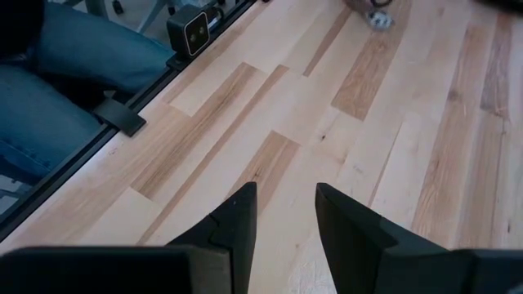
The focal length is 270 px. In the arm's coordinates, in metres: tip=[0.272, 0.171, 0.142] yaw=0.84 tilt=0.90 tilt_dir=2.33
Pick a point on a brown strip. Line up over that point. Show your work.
Brown strip: pixel (353, 100)
Going straight down, the gripper lands at: (256, 255)
Offset right in the picture ≈ 0.124 m
Offset up in the picture ≈ 0.189 m
Picture right, in the arm's axes = (cos(yaw), sin(yaw)) = (cos(0.84), sin(0.84)) = (0.667, 0.745)
Picture up, in the arm's axes = (-sin(yaw), cos(yaw)) = (-0.745, 0.667)
Move = offset right × picture right + offset up × picture up = 0.124 × (0.667, 0.745) + 0.189 × (-0.745, 0.667) = (-0.058, 0.218) m
Target = tip + move = (0.272, 0.171) + (-0.058, 0.218) = (0.214, 0.389) m
Length of the move = √((-0.058)² + 0.218²) = 0.226 m
Lined up to begin with (within 0.02 m)? 0.226 ≥ 0.02, so no
